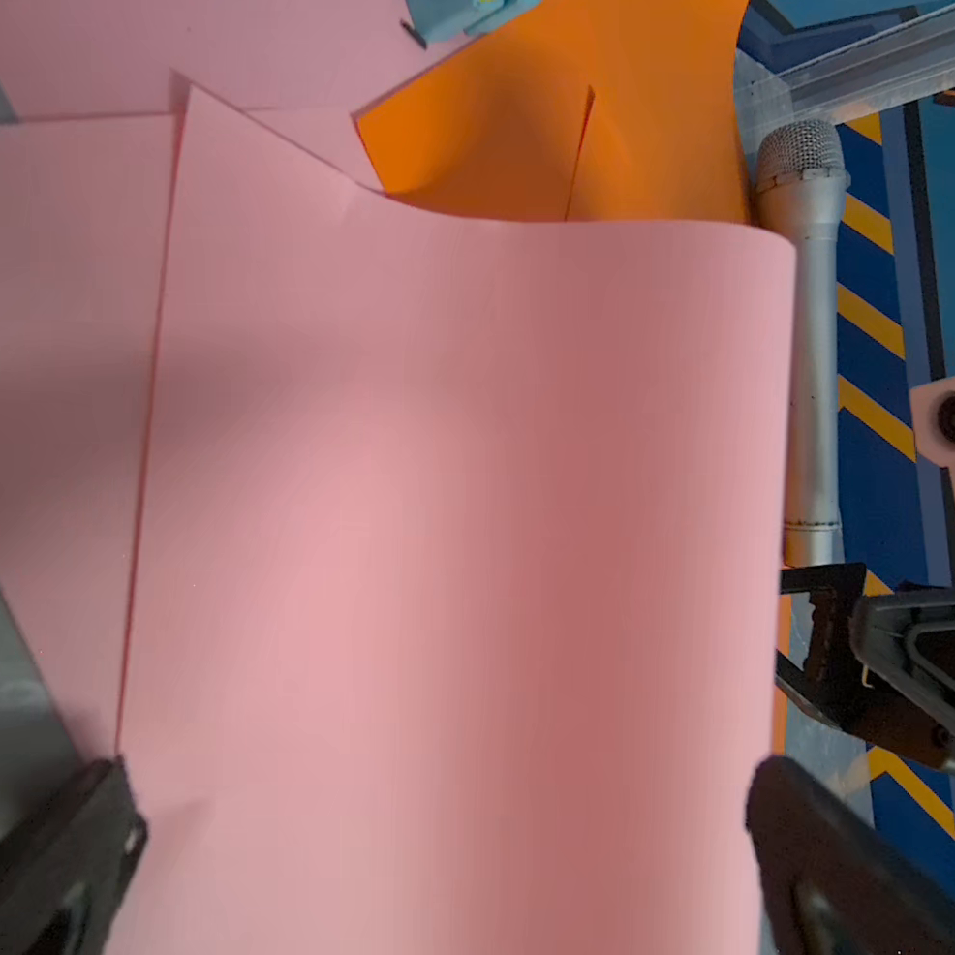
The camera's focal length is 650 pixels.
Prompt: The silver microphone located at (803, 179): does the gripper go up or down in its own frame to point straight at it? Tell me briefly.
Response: Move up.

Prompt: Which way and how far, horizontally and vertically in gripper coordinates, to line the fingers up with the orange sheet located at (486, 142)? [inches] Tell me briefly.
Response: Shift 0.5 inches right and 2.8 inches up.

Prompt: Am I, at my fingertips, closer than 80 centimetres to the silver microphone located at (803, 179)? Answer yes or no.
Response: Yes.

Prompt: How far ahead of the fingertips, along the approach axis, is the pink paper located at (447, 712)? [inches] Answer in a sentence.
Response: The axial distance from the jaws to the pink paper located at (447, 712) is 1.7 inches.

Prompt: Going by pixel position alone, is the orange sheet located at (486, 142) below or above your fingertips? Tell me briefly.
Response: In the photo, the orange sheet located at (486, 142) is above the fingertips.

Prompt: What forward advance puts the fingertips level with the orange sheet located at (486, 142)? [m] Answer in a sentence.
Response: Measured along the approach axis, the fingertips are short of the orange sheet located at (486, 142) by 0.129 metres.

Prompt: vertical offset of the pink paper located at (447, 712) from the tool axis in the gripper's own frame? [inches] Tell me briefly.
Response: The gripper should go 1.3 inches down.

